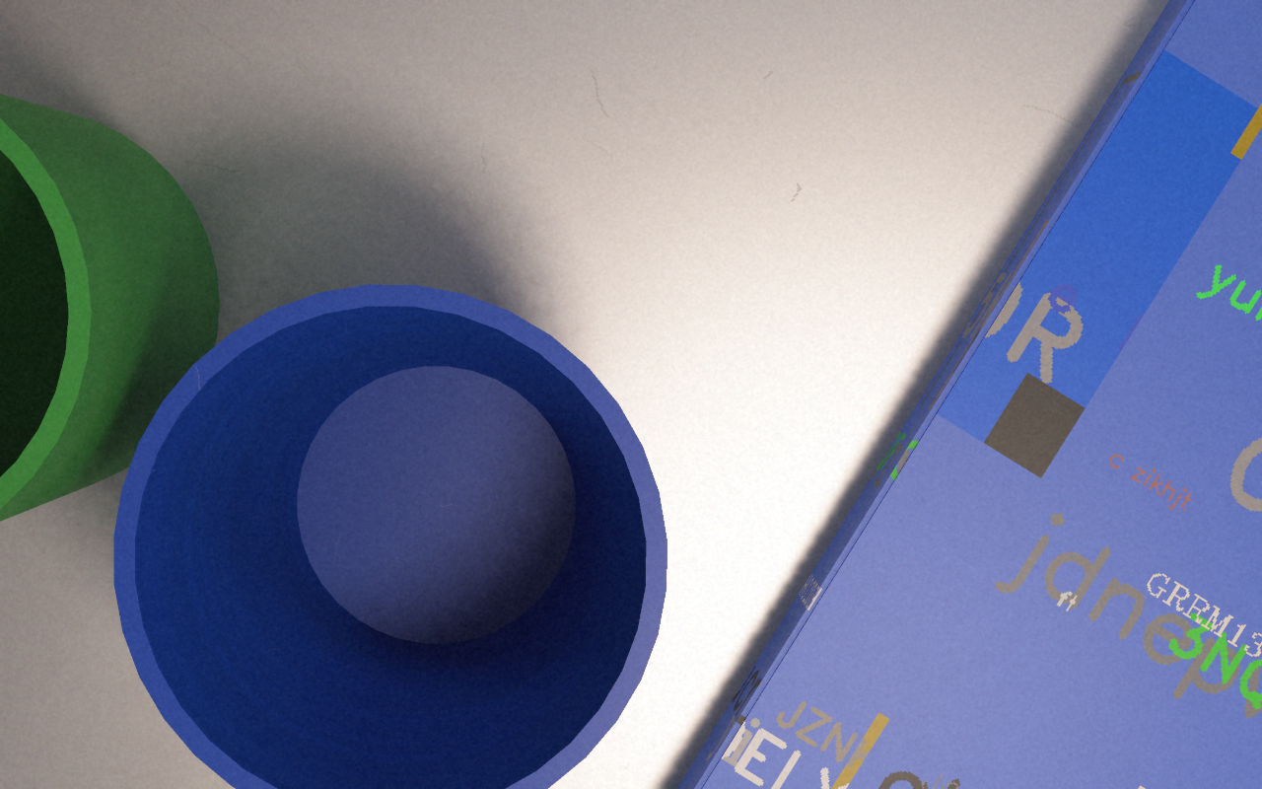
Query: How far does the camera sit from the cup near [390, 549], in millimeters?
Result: The distance from the camera to the cup near [390, 549] is 425 mm.
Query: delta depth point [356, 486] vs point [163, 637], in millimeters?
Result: Point [356, 486] is farther from the camera than point [163, 637] by 76 mm.
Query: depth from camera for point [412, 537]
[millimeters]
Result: Seen from the camera, point [412, 537] lies at a depth of 425 mm.
